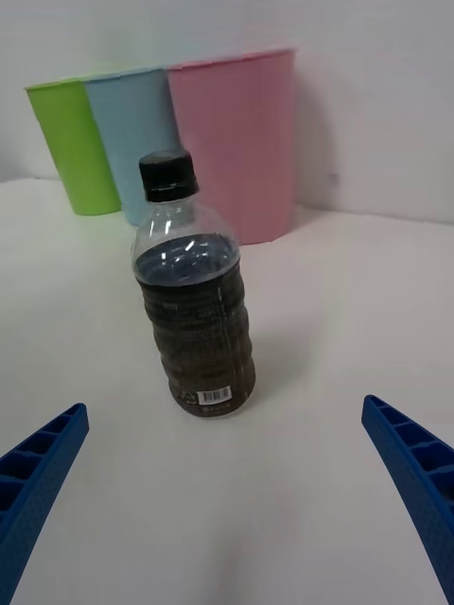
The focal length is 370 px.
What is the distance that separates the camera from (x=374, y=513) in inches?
8.09

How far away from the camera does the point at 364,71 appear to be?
462 millimetres

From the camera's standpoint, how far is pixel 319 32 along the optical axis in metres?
0.468

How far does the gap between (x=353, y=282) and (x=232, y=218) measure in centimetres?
18.3

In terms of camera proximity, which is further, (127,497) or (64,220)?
(64,220)

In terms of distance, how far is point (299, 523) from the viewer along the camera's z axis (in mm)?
207

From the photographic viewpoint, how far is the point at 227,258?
0.220m

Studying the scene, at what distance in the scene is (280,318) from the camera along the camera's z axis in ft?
1.207

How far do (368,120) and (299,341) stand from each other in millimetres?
341

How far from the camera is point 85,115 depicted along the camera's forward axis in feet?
1.976

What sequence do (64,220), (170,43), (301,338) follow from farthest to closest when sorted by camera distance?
(64,220) → (170,43) → (301,338)

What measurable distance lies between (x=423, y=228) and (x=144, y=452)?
448 mm

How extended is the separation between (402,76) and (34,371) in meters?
0.529

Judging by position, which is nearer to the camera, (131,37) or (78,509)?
(78,509)

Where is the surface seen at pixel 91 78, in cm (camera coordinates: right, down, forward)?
(-18.1, -31.2, 50.6)

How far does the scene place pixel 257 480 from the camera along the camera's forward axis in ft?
0.758

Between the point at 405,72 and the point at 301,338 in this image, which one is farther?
the point at 405,72

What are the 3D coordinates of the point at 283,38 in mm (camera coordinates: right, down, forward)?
(81, -360, 494)

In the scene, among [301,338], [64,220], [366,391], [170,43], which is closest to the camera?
[366,391]

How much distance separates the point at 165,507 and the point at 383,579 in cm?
12.2

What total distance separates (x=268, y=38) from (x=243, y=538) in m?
0.583

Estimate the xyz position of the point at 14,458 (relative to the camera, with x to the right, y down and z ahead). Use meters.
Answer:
(-0.060, 0.044, 0.106)

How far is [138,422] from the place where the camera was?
282 mm
